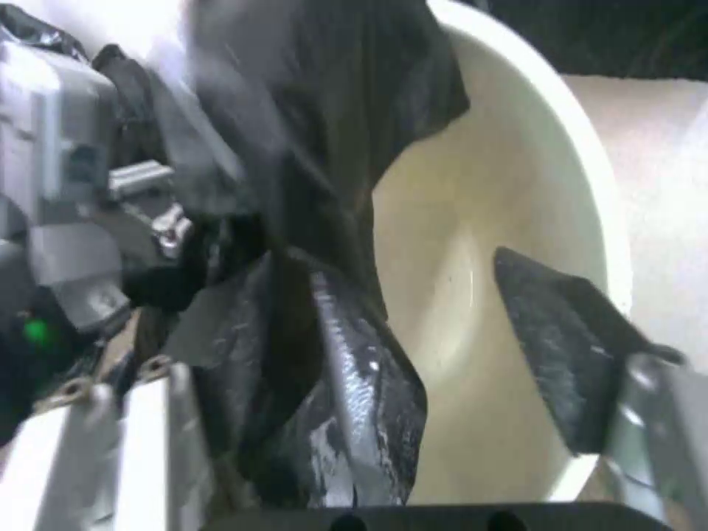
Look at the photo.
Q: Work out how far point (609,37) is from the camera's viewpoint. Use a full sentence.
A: Point (609,37) is at a depth of 10.7 inches.
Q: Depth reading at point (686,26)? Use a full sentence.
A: Judging by eye, point (686,26) is 10.1 inches from the camera.
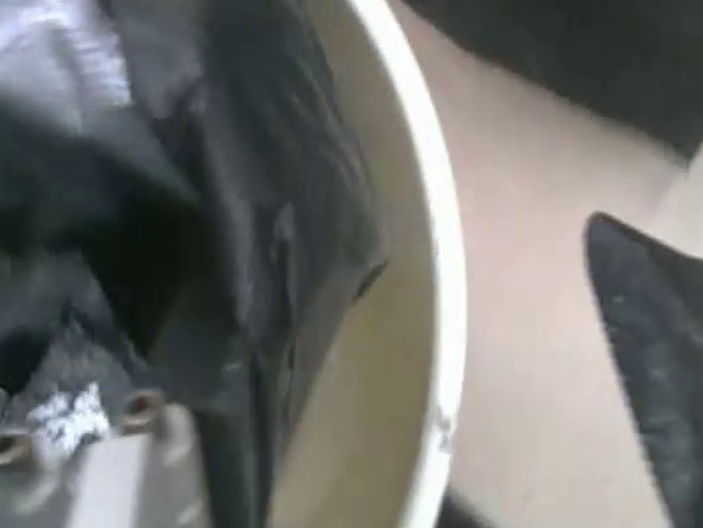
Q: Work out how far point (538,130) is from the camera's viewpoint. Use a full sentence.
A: Point (538,130) is at a depth of 16.6 inches.
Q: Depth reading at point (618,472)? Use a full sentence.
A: Judging by eye, point (618,472) is 19.8 inches from the camera.
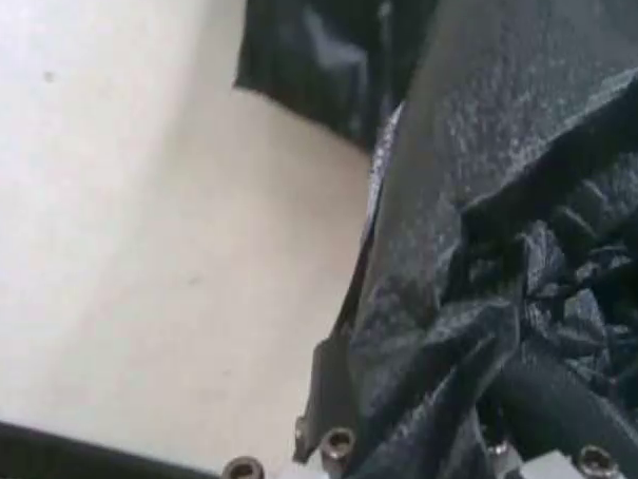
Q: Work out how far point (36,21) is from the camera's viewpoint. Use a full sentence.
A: Point (36,21) is at a depth of 14.0 inches.
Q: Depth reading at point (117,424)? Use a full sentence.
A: Judging by eye, point (117,424) is 21.4 inches from the camera.
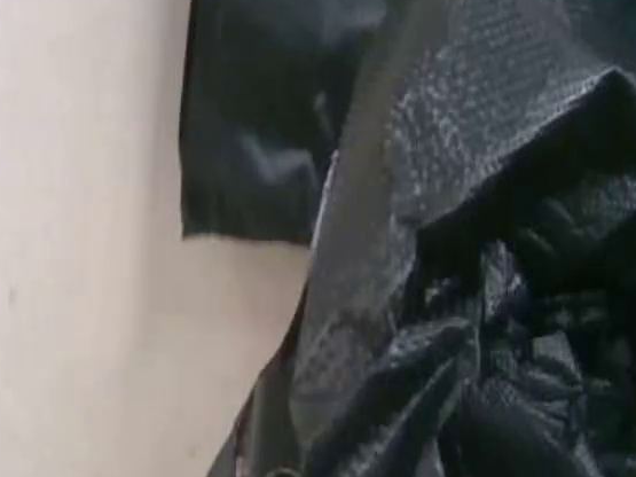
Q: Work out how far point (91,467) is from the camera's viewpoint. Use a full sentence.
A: Point (91,467) is at a depth of 17.2 inches.
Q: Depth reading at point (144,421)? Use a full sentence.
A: Judging by eye, point (144,421) is 17.2 inches from the camera.
